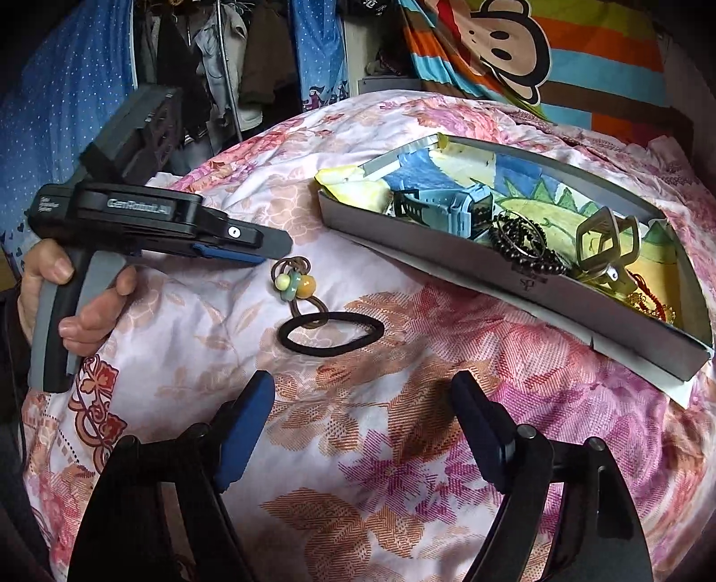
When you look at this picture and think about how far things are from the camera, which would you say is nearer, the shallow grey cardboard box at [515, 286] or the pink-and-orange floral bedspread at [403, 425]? the pink-and-orange floral bedspread
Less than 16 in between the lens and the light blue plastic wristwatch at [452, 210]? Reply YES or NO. YES
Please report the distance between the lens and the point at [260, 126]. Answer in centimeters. 95.5 cm
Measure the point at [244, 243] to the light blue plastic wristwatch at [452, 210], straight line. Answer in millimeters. 134 mm
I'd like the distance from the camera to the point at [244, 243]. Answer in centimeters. 14.2 cm
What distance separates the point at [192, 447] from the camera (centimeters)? 6.3 cm
